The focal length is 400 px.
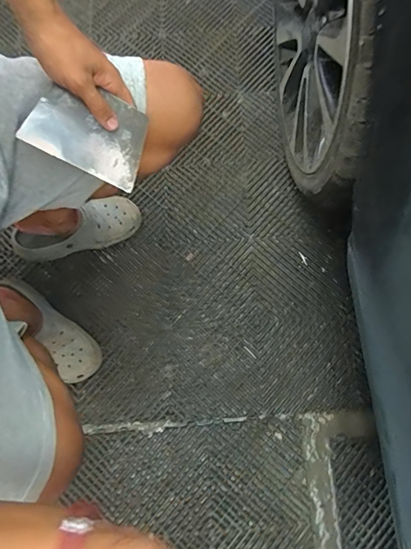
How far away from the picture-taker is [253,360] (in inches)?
35.34

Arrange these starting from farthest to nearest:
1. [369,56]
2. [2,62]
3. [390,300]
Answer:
[2,62] > [369,56] > [390,300]

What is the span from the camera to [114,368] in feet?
3.00

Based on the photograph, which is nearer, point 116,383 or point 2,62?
point 2,62

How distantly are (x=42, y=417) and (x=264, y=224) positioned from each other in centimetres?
67.3

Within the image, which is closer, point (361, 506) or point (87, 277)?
point (361, 506)

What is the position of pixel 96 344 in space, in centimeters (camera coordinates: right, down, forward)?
(-24.4, 15.7, 90.8)

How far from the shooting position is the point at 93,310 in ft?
3.09

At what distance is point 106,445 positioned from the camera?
0.87m

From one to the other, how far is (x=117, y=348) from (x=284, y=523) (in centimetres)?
51.0

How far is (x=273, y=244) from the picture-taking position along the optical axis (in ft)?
3.14

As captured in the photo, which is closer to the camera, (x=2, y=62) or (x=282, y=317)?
(x=2, y=62)

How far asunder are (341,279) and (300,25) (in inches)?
20.99

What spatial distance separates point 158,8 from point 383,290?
43.02 inches

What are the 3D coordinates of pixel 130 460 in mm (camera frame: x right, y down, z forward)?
(-159, 397, 861)

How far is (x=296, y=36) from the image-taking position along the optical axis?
799 millimetres

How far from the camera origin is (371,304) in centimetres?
46.9

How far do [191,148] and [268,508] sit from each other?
850mm

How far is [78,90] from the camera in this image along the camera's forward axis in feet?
1.52

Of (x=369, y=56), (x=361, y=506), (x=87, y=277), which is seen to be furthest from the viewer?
(x=87, y=277)

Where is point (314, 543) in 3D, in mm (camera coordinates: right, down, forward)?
(220, 543, 800)

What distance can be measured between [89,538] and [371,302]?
1.224 ft

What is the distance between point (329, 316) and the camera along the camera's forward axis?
2.962 feet
